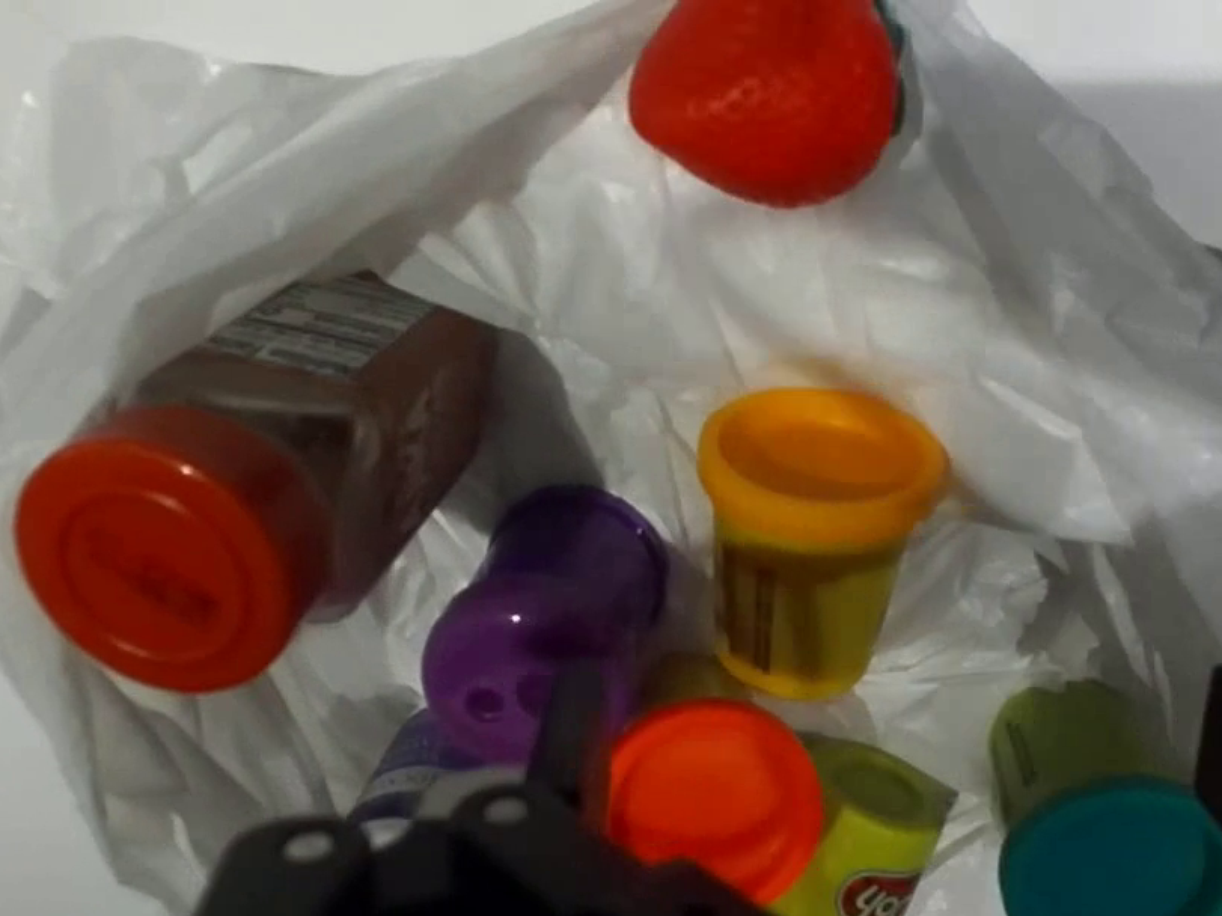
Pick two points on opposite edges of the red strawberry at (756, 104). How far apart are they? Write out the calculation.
Actual size: about 4.6 cm
Edge pixels: (627, 104), (904, 104)
Size in the image = 904 - 627 = 277 px
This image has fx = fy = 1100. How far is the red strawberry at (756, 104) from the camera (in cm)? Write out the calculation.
Distance = focal length * actual size / size in the image = 1100 * 4.6 / 277 = 18.3 cm
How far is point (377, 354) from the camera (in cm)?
20.1
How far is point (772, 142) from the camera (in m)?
0.180
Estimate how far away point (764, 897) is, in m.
0.235
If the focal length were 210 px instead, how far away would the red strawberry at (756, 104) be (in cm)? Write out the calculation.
Distance = focal length * actual size / size in the image = 210 * 4.6 / 277 = 3.5 cm
